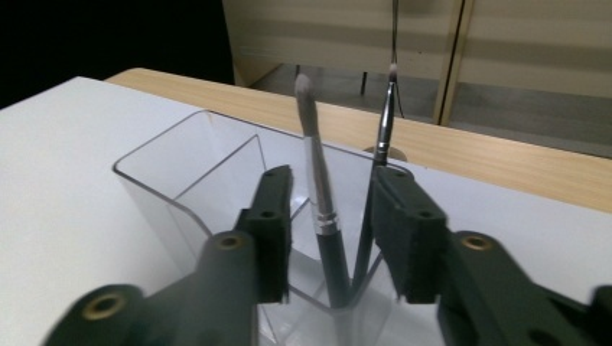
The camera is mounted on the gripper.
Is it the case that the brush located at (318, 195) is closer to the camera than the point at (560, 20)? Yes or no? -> yes
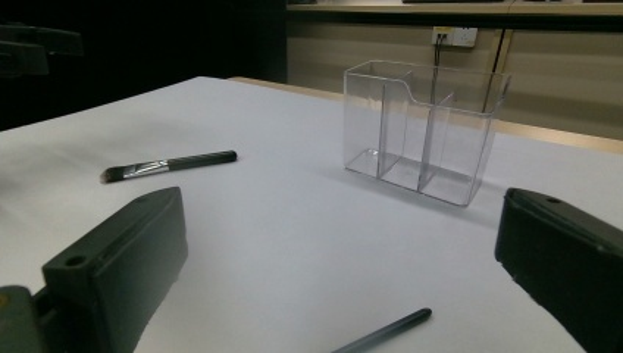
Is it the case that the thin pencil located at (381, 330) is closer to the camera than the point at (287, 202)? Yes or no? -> yes
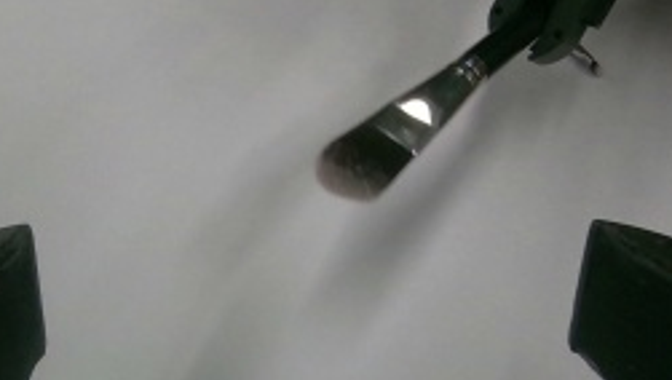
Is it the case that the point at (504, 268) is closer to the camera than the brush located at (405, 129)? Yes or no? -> no
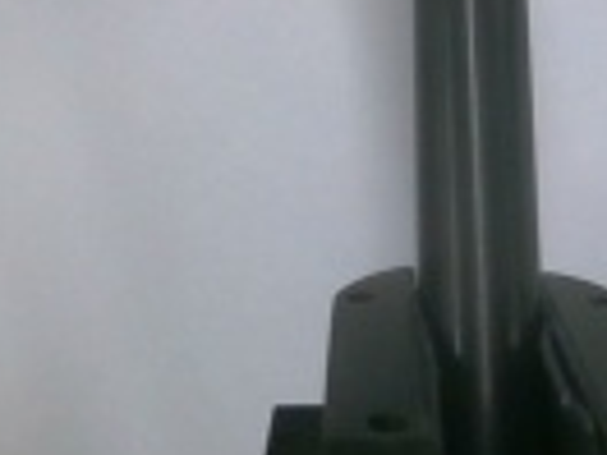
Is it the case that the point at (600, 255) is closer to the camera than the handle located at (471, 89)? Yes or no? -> no
